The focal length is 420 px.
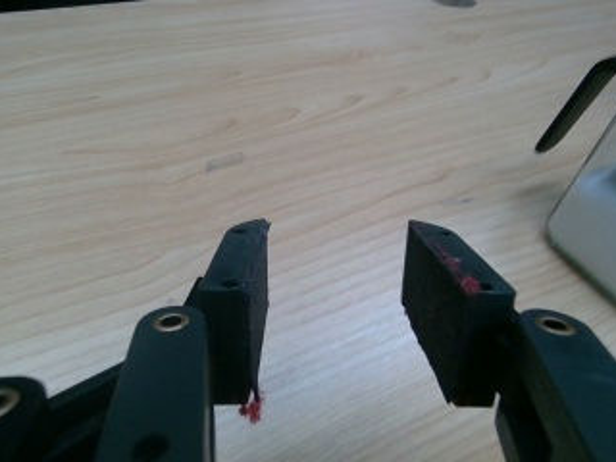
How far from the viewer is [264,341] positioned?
0.514 ft

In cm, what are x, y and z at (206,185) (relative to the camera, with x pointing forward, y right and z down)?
(21.6, -5.3, -2.3)

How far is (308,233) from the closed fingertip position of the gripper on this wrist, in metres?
0.084

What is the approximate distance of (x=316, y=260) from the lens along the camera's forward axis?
0.609 ft

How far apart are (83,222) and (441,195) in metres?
0.179

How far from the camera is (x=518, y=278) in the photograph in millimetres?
187

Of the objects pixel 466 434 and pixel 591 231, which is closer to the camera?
pixel 466 434

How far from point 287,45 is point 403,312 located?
261 millimetres

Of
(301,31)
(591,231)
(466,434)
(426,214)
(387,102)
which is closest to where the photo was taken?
(466,434)

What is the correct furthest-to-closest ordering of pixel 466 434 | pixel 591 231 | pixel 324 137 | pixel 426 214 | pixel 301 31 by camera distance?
1. pixel 301 31
2. pixel 324 137
3. pixel 426 214
4. pixel 591 231
5. pixel 466 434

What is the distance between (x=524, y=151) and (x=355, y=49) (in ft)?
0.537

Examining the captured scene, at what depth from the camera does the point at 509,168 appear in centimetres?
24.4

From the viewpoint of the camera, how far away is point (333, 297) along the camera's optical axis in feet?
0.569

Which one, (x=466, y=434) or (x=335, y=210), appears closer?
(x=466, y=434)

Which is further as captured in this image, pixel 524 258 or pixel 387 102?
pixel 387 102

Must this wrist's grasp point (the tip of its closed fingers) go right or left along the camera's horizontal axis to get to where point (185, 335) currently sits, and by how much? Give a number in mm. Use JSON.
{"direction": "left", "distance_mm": 26}

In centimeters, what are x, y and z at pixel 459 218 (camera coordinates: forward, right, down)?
(21.1, 7.5, -0.6)

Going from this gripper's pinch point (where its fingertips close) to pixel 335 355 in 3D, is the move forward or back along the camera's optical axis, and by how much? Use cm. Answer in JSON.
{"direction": "forward", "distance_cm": 4.1}

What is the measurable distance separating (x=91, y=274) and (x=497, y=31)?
0.405 metres

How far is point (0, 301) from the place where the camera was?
0.526 feet

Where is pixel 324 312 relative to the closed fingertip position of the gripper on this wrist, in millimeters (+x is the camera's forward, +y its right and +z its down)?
(54, 0, 25)

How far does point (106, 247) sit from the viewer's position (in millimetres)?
183

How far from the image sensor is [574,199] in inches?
7.32

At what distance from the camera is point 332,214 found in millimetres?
207

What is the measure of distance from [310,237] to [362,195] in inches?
1.65

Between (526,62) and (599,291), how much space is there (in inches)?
9.47

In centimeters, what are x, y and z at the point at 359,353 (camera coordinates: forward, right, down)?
(15.6, 1.9, 4.6)
